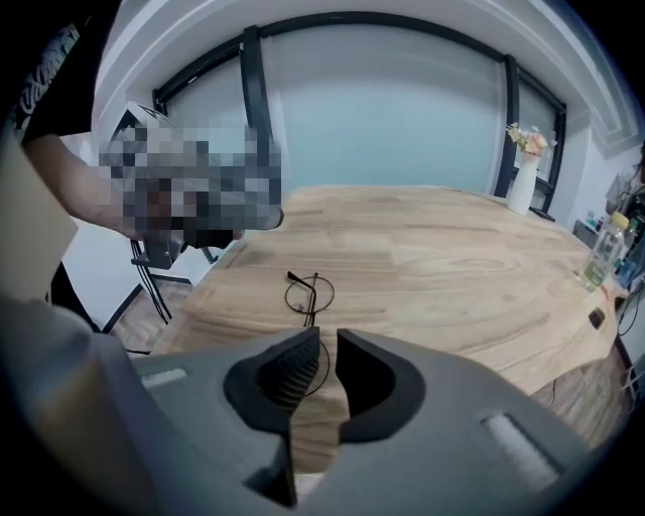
camera-nearest of the light wooden table @ (443, 263) and pixel (256, 127) = light wooden table @ (443, 263)
pixel (455, 249) z distance from camera (centimeters) = 21.2
closer to camera (pixel (439, 283) vs pixel (264, 233)) = pixel (439, 283)
depth reading for pixel (277, 214) (centimeters) = 14.7
